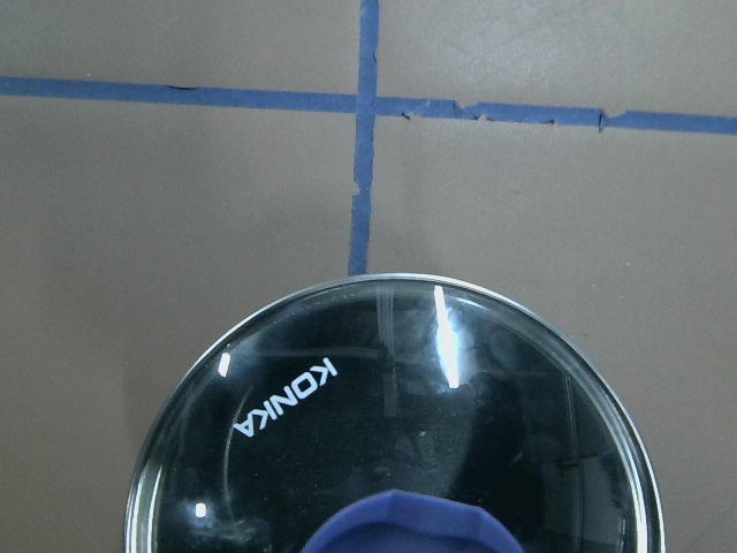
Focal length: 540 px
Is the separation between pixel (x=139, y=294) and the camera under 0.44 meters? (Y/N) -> Y
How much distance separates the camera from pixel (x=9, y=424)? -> Roughly 264 millimeters.
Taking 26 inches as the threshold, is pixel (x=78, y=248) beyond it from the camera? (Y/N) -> N
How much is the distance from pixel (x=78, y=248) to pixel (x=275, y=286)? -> Around 102 millimeters, point to point.
